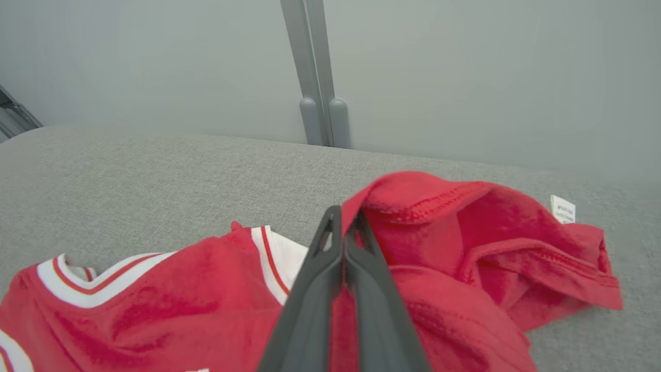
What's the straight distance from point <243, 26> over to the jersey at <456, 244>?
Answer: Best guess: 22.9 in.
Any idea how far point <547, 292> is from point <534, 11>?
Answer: I'd say 17.2 in.
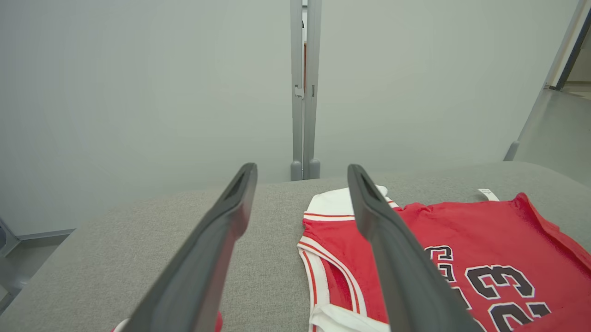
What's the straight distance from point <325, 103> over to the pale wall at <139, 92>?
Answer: Best guess: 21.4 in.
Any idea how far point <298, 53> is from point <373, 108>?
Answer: I'd say 12.3 in.
